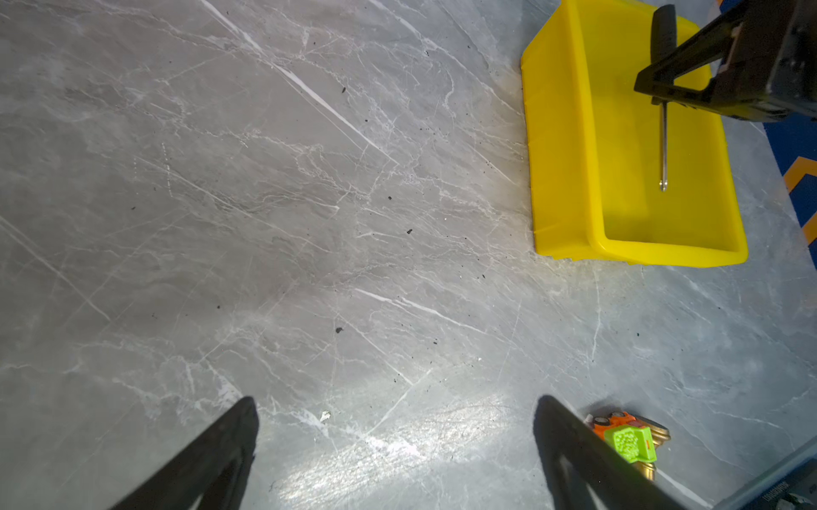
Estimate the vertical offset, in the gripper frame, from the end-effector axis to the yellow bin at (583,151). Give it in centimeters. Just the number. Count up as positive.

5.0

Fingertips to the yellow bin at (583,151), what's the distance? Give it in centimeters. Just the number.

24.5

